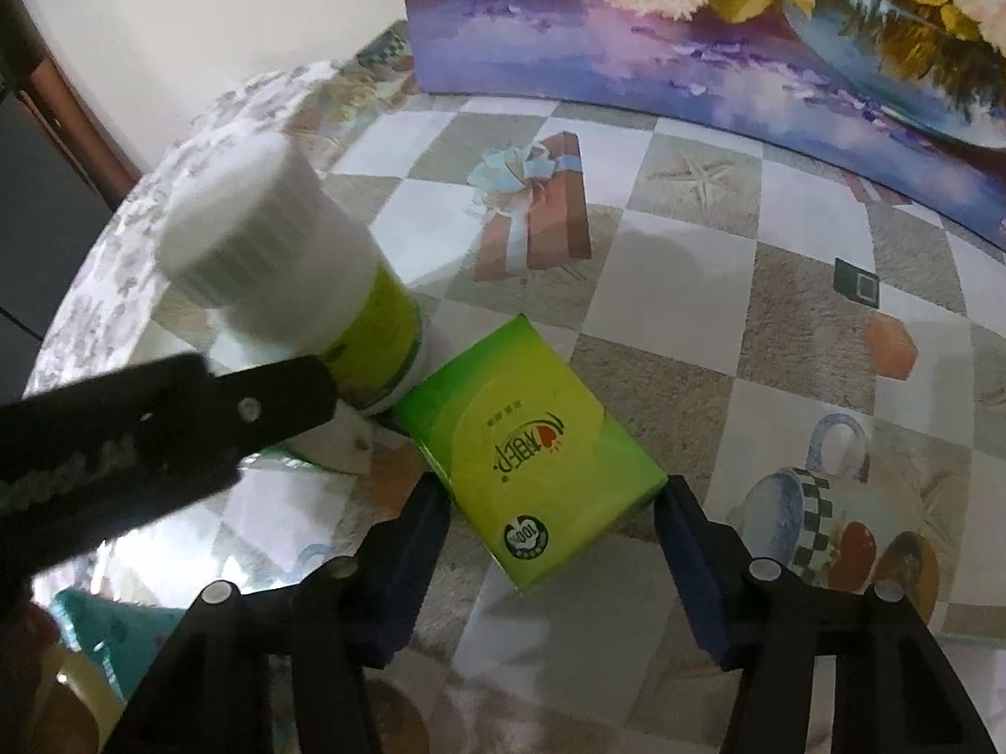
grip width for the green tissue pack (centimeters) = 4.3
estimated 3D distance, the bottle at <295, 277> to the green tissue pack at <529, 454> (centimeters) = 7.4
the green tissue pack depth from viewpoint (centimeters) = 10.6
